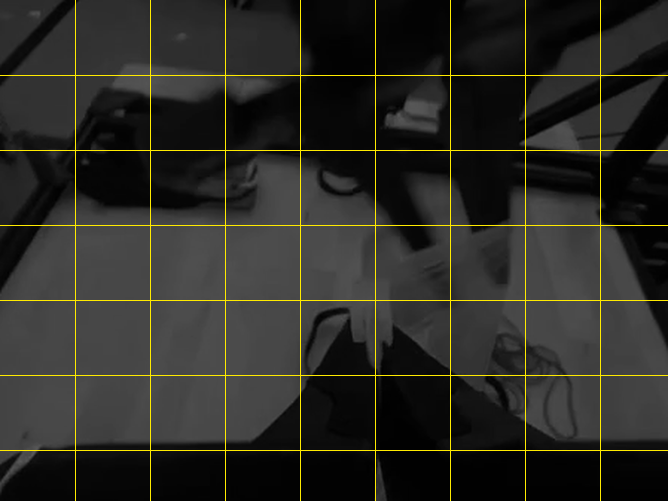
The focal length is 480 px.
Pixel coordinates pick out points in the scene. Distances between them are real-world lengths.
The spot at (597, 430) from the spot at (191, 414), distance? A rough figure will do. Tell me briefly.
38 cm or so.
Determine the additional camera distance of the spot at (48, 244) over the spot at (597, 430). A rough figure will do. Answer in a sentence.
It's 7 cm farther away.
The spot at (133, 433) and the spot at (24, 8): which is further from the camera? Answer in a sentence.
The spot at (24, 8) is the more distant one.
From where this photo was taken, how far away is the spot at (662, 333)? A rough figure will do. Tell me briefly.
Roughly 54 cm.
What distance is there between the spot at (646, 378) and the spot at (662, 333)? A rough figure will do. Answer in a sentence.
It's about 7 cm.
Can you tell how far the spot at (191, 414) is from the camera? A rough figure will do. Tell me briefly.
Maybe 43 cm.
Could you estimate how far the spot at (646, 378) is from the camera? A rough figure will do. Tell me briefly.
Roughly 50 cm.
